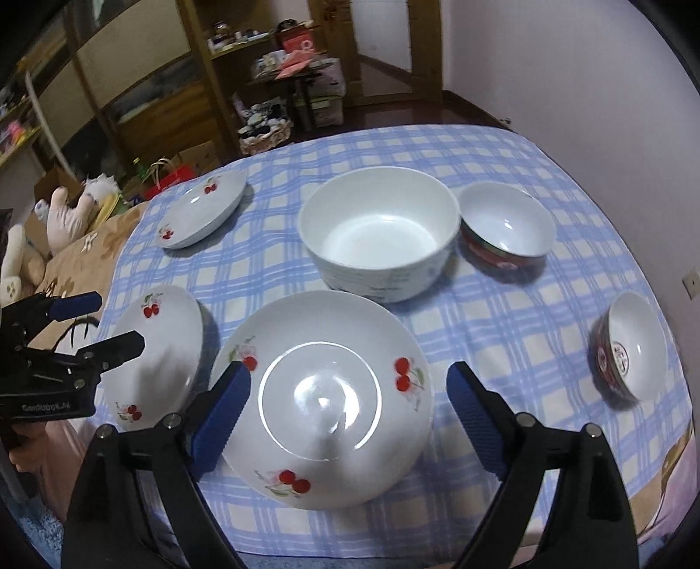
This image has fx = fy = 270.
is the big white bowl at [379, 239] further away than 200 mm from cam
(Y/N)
Y.
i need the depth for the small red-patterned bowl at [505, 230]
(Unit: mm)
About 273 mm.
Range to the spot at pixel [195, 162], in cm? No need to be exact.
About 102 cm.
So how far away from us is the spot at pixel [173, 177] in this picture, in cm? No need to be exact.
About 88 cm.
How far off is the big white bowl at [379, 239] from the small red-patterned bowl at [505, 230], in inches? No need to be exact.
About 6 in.
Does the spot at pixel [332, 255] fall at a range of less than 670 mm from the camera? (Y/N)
Y.
